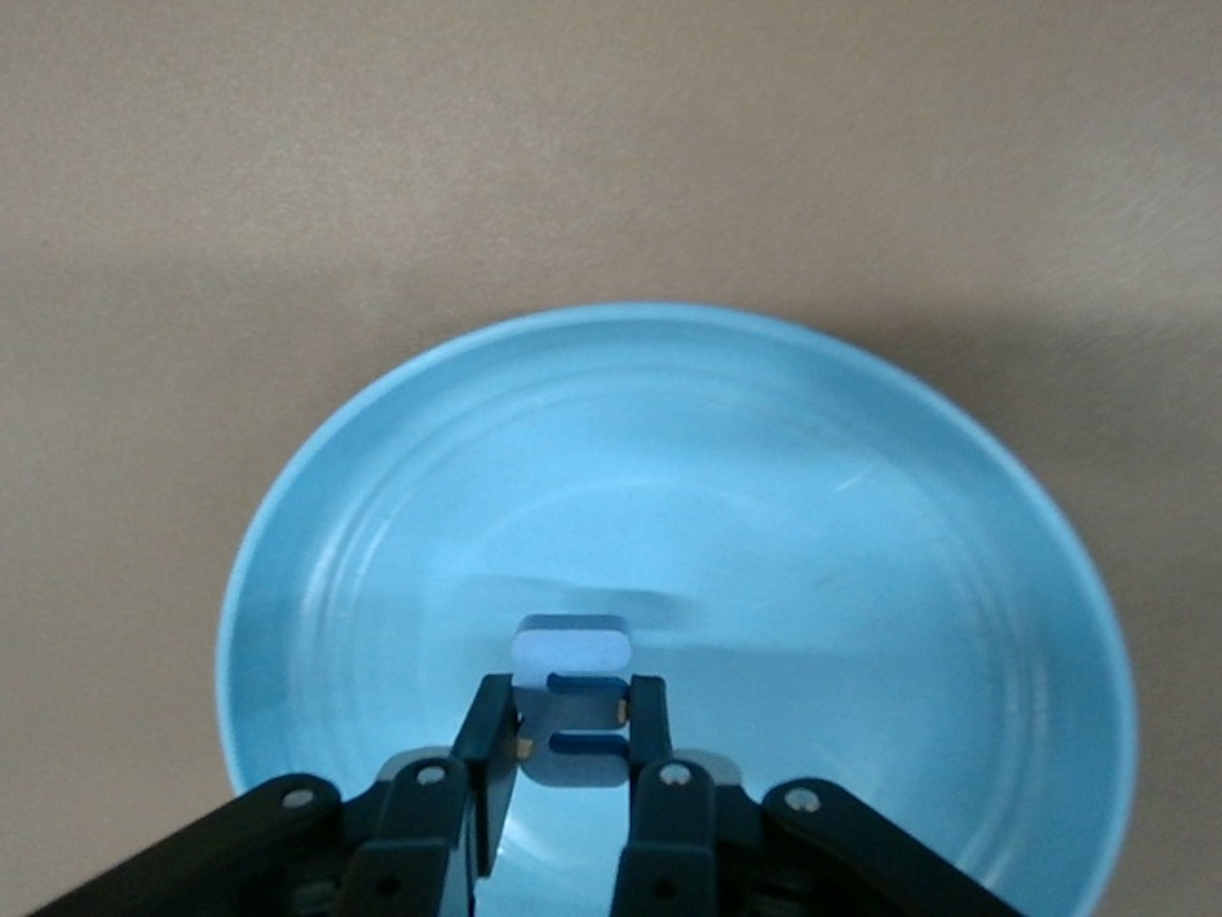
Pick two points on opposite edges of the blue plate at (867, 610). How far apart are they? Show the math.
True size ~ 17.7 cm
Opposite edges: (258, 513), (1123, 650)
Apparent size = sqrt((1123 - 258)**2 + (650 - 513)**2) = 876 px
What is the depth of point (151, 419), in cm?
18.8
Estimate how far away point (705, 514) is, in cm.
17.0
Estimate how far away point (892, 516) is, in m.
0.162
